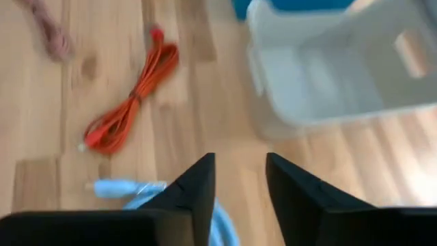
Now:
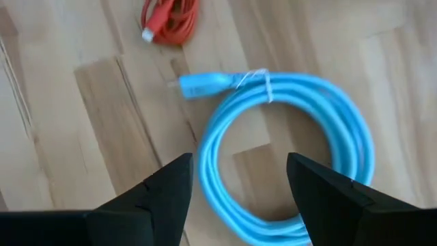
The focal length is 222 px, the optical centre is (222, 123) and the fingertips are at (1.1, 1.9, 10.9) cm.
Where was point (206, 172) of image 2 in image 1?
out of view
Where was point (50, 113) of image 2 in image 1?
out of view
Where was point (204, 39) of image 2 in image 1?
[130, 151]
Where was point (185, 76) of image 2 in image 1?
[101, 180]
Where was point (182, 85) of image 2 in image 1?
[96, 187]
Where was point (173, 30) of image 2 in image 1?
[106, 144]
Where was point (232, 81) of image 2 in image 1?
[136, 188]
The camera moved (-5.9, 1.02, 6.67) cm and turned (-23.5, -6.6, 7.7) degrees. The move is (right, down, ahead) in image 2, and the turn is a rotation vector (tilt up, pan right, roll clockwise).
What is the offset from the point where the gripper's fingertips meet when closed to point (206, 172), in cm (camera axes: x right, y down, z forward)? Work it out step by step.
Same point in image 1: out of view, so can't triangulate
Depth: about 15.8 cm
Right of the camera = (x - centre x) * depth / focal length = (206 - 222) * 15.8 / 222 = -1.1 cm
Down from the camera = (y - centre y) * depth / focal length = (172 - 123) * 15.8 / 222 = 3.5 cm
Offset = (right, down, depth) - fingertips = (-1.1, 3.5, 15.8) - (1.1, 1.9, 10.9) = (-2.2, 1.6, 4.9) cm
Is that point where the fingertips would close? no
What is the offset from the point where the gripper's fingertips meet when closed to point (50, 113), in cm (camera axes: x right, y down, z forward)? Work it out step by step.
Same point in image 1: out of view, so can't triangulate
Depth: about 17.6 cm
Right of the camera: about -13.9 cm
Down from the camera: about -0.8 cm
Offset = (right, down, depth) - fingertips = (-13.9, -0.8, 17.6) - (1.1, 1.9, 10.9) = (-15.0, -2.7, 6.7) cm
Is that point where the fingertips would close? no
